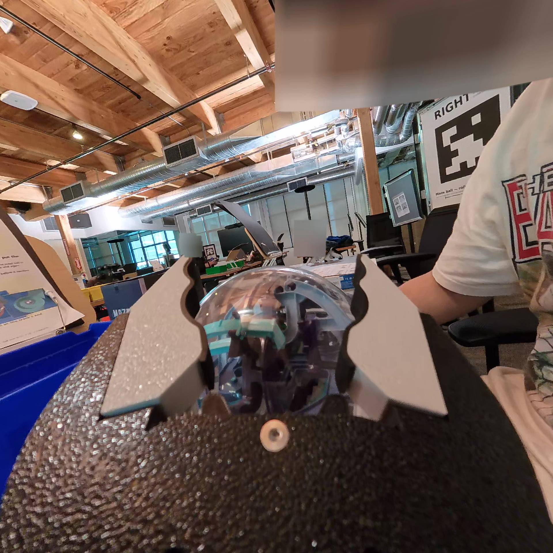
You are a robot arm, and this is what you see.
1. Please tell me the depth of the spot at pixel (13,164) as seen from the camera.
170.1 in or so.
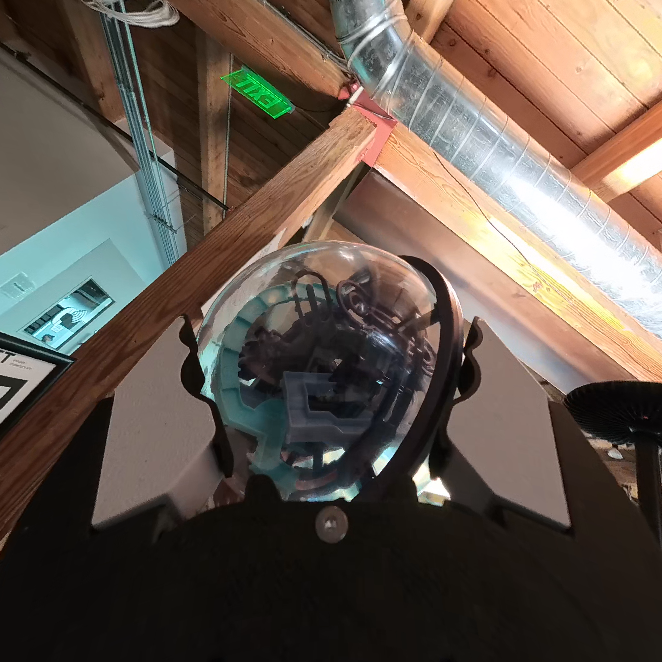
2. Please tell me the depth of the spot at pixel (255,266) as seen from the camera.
5.9 in or so.
